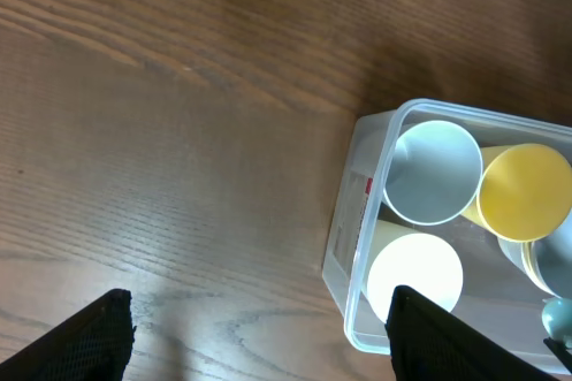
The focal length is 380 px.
1. Give the fingertip-relative position of the container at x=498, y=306, gripper frame. In cm, please. Use a full sentence.
To bring the fingertips to the container, the gripper must move 26.2 centimetres right, 22.8 centimetres down and 22.2 centimetres forward.
2. In this picture, how far from the camera is the white cup at x=435, y=174 (cm)? Use a full sentence.
Measured from the camera, the white cup at x=435, y=174 is 31.0 centimetres away.
3. Does the end effector need a leftward or rightward shift to align with the white cup at x=435, y=174? Use a full sentence.
In the photo, the white cup at x=435, y=174 is found to the right of the gripper.
